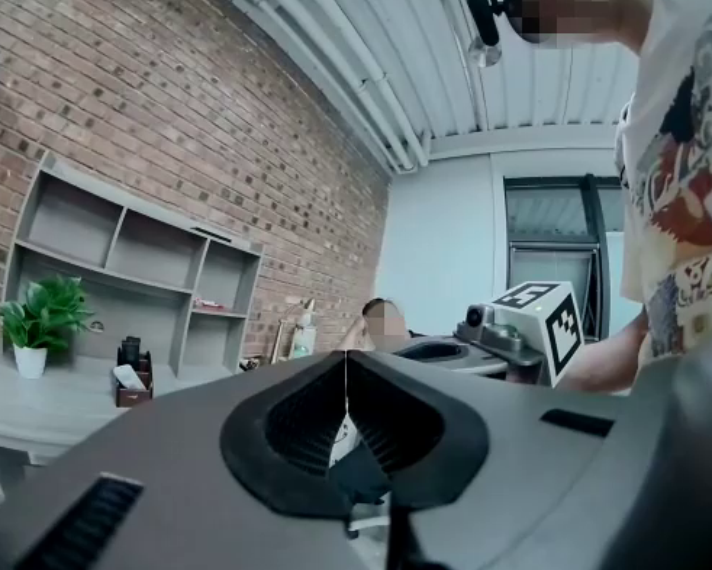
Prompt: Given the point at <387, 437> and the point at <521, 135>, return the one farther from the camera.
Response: point at <521, 135>

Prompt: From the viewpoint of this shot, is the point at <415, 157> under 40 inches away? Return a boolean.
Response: false

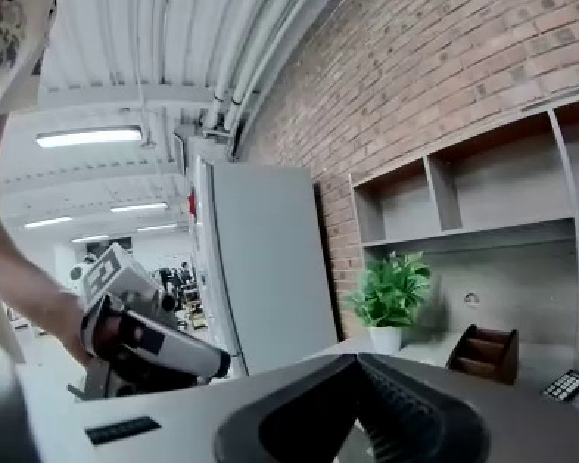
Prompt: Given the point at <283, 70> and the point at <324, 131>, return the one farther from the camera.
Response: point at <283, 70>

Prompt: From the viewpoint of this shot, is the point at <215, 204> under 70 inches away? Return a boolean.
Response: true

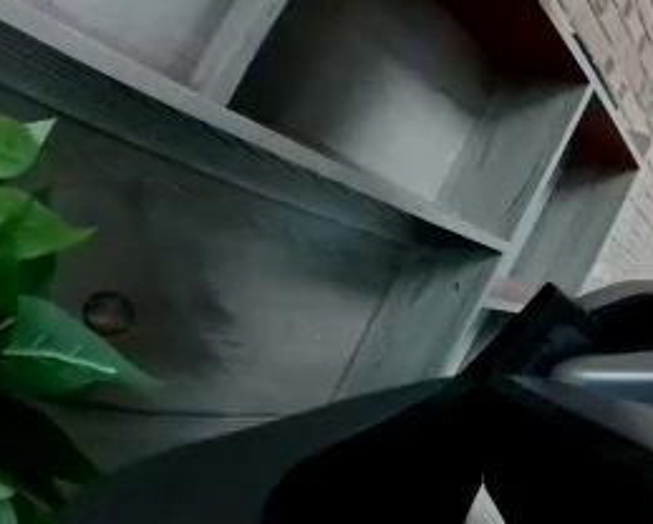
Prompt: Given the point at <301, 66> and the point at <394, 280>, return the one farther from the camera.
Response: point at <394, 280>

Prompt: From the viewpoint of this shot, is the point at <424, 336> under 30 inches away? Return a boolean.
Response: true

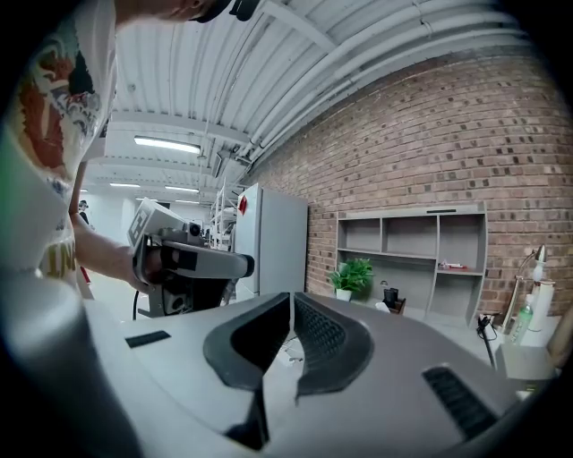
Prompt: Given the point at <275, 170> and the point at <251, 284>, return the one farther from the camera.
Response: point at <275, 170>

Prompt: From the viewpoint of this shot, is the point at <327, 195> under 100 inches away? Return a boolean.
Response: true

